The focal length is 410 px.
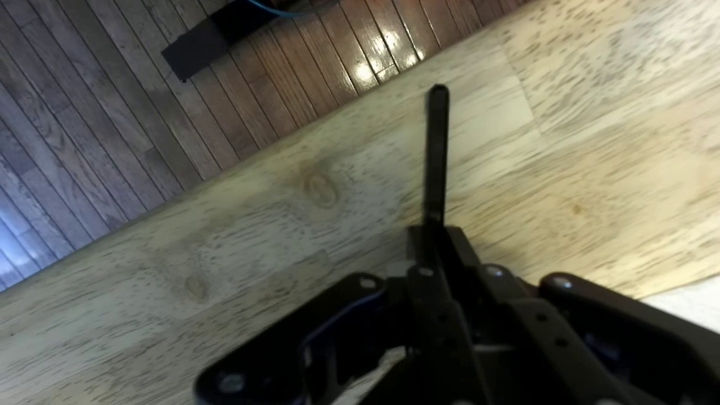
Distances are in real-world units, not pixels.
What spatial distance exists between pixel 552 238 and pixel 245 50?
39.94 inches

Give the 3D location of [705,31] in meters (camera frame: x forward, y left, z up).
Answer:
(0.154, -0.127, 0.065)

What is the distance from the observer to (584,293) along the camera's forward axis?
114 mm

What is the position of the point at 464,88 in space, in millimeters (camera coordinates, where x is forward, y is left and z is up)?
(158, -39, 45)

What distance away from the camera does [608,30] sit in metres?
0.153

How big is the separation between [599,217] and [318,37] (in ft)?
3.206

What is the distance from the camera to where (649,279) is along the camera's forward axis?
181 millimetres

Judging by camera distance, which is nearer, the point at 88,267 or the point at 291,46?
the point at 88,267

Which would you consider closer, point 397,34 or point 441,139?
point 441,139

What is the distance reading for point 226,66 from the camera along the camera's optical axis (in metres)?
1.038

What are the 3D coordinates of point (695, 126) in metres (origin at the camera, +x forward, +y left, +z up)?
(0.163, -0.131, 0.031)

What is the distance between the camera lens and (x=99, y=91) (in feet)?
3.435

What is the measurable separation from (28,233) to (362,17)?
108.0 centimetres

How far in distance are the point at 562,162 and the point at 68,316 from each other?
0.705ft

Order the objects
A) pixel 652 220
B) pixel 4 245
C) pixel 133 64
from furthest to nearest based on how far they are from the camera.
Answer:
pixel 4 245, pixel 133 64, pixel 652 220

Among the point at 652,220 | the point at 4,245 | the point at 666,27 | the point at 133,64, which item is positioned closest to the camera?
the point at 666,27

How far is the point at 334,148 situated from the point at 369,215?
0.031m

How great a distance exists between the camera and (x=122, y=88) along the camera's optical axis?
1.046 meters

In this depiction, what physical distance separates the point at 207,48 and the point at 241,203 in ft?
2.872

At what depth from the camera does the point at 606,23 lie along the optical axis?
153 millimetres

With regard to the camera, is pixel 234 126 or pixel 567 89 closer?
pixel 567 89

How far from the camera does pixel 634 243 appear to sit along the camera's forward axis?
6.94 inches

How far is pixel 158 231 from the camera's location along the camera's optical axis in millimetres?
170
